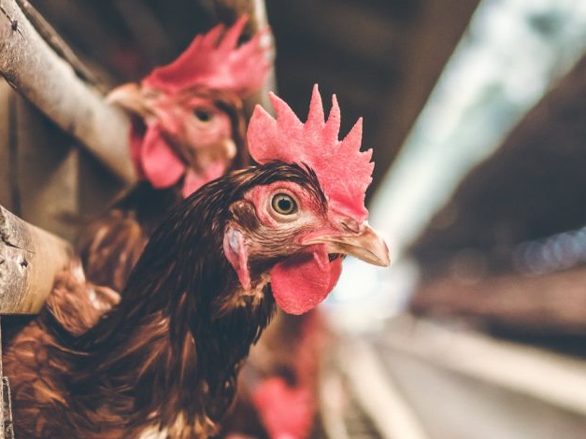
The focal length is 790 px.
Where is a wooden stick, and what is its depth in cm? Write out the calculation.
Pixel: (19, 262)
Edge pixels: (13, 215), (24, 313)
Size in the image = sqrt((24 - 13)**2 + (313 - 215)**2) = 99 px
Real size ~ 4.0 cm
Depth = focal length * real size / size in the image = 790 * 4.0 / 99 = 31.9 cm
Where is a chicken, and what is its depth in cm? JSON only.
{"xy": [189, 308], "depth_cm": 33.3}
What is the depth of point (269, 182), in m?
0.318
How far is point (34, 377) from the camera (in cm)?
33.7
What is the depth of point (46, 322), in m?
0.348
